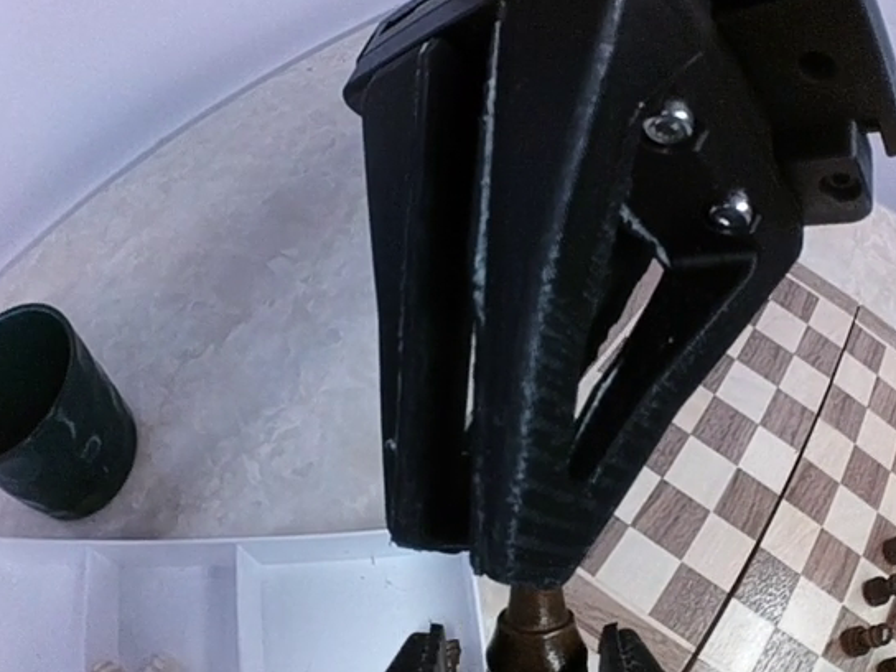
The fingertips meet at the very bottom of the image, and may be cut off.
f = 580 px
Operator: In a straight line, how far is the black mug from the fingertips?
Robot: About 22.7 centimeters straight-line.
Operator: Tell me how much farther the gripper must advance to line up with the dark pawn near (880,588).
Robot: Roughly 10.5 centimeters ahead of the tips.
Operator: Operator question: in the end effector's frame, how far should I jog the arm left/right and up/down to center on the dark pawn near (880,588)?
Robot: It's 18.7 centimeters right and 12.2 centimeters down.
